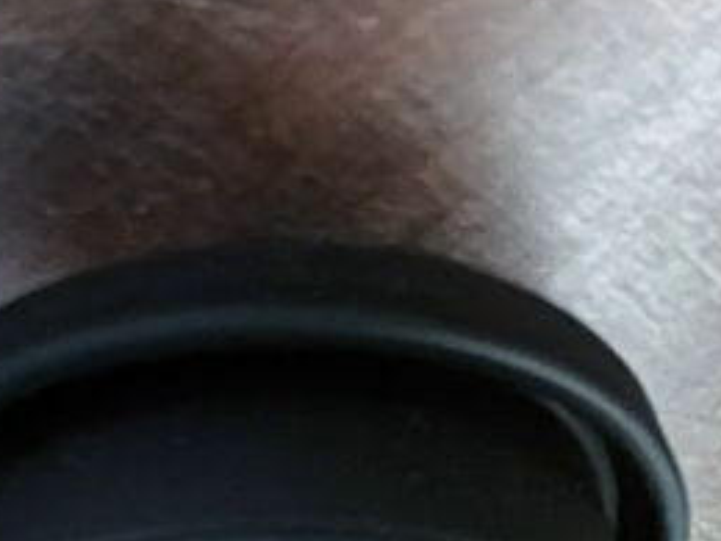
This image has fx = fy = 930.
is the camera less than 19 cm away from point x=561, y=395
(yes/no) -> Yes.
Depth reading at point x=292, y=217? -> 11 cm.
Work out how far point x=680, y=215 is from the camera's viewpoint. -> 11 cm.
